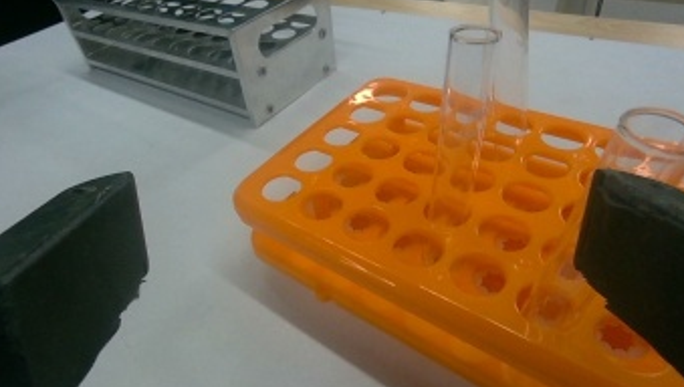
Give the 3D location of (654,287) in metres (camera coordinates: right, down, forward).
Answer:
(0.051, 0.015, 0.072)

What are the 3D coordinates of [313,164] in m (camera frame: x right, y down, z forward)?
(-0.015, -0.015, 0.227)

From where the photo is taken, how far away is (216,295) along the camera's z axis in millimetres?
211

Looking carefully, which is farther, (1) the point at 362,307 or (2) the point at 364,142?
(2) the point at 364,142

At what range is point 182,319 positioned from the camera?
0.203 metres

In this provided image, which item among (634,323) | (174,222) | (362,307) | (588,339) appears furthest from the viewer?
(174,222)

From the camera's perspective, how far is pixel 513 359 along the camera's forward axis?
0.435ft

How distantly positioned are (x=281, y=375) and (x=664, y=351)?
0.140 meters

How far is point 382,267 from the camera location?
0.506 feet

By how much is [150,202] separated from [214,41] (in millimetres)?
136

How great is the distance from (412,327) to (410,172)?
0.211 feet

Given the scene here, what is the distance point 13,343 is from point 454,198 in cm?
14.7

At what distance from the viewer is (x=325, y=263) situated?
0.556ft

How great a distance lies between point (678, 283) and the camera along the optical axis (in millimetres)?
68

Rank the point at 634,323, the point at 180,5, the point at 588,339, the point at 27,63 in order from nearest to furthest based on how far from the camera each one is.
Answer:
the point at 634,323 → the point at 588,339 → the point at 180,5 → the point at 27,63

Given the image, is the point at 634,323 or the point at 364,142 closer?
the point at 634,323

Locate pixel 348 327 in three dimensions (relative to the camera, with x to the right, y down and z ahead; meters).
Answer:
(0.003, 0.058, 0.192)

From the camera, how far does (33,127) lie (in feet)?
1.171

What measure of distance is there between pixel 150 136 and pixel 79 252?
287 millimetres

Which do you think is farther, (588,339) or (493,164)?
(493,164)

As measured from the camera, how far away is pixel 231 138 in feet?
1.032

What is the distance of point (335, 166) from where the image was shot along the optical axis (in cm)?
19.7

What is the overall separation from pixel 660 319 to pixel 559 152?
0.131 metres
